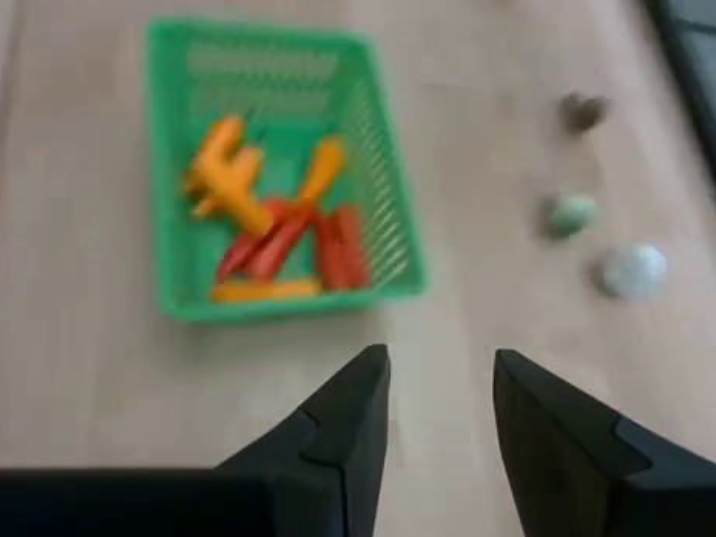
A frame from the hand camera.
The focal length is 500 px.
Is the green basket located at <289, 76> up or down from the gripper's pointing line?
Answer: Up.
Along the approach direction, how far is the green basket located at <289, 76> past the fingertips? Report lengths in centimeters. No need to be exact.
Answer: 20 centimeters forward.
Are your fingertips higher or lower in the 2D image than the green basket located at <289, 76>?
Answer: Lower.
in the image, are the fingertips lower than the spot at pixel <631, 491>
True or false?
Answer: False.
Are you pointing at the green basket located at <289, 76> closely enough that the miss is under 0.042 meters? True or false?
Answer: false
